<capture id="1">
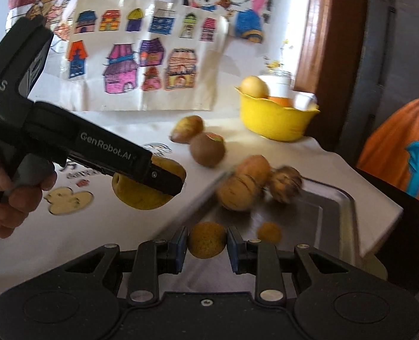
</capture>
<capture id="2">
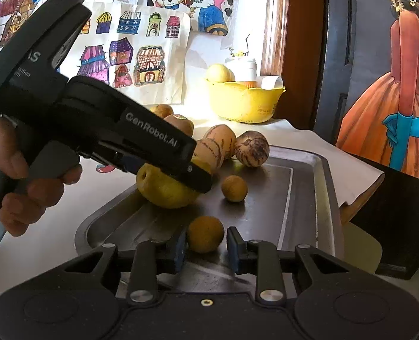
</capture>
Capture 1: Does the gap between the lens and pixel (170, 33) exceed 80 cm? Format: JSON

{"result": false}

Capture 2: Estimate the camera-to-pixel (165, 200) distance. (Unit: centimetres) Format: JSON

{"result_cm": 18.4}

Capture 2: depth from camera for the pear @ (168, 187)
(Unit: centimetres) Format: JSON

{"result_cm": 17.9}

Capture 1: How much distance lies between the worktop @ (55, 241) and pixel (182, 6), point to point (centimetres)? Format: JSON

{"result_cm": 49.7}

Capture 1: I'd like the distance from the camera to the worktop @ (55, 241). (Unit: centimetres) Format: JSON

{"result_cm": 18.2}

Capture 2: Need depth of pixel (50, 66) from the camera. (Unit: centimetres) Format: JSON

{"result_cm": 8.8}

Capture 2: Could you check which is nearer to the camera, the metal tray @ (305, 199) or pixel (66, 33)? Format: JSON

{"result": "pixel (66, 33)"}

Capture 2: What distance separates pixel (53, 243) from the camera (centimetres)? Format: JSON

{"result_cm": 15.0}

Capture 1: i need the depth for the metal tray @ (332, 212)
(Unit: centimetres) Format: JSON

{"result_cm": 28.0}

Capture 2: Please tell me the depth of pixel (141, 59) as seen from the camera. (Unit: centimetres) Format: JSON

{"result_cm": 47.2}

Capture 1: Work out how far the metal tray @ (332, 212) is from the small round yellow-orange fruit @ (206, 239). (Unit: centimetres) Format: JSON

{"result_cm": 23.0}

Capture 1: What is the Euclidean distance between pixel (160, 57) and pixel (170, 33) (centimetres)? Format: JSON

{"result_cm": 6.1}

